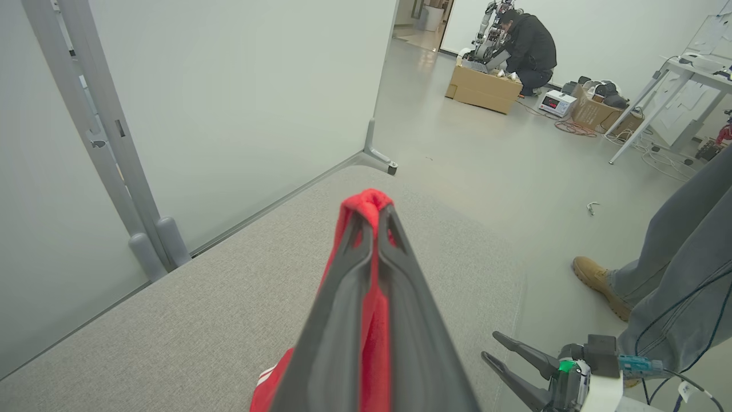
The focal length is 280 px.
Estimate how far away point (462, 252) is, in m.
0.589
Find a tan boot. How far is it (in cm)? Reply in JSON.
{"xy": [597, 280], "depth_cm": 102.6}
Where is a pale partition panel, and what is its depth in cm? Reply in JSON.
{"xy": [228, 102], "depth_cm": 66.9}
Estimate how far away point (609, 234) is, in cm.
136.8
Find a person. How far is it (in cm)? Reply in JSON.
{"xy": [529, 46], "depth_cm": 293.4}
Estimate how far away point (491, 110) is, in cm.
257.6
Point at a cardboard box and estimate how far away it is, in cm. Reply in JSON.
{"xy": [482, 88], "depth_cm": 251.4}
